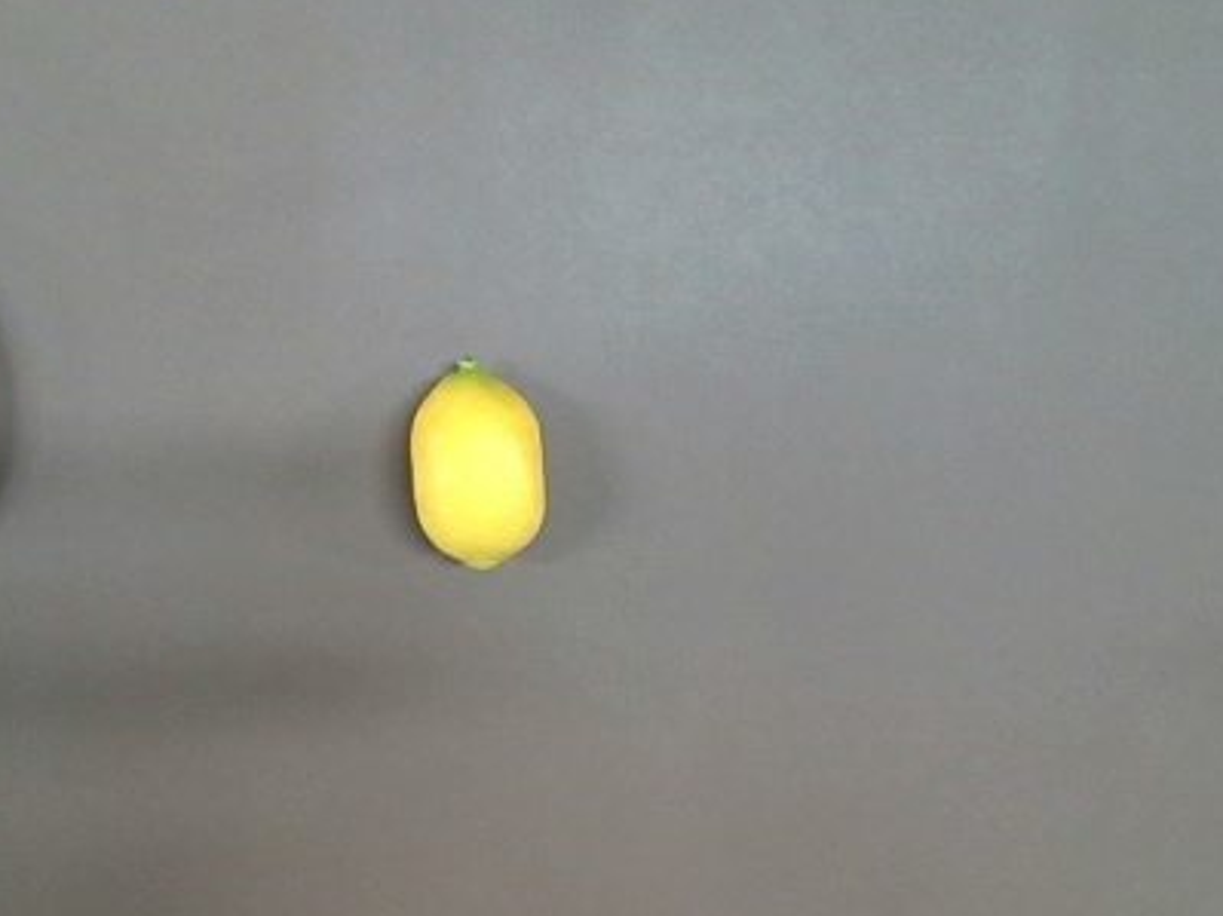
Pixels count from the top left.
The lemon is approximately 5.9 centimetres in width.
Seen from the camera, the lemon lies at a depth of 50.8 centimetres.
The longest visible dimension of the lemon is 9.2 centimetres.
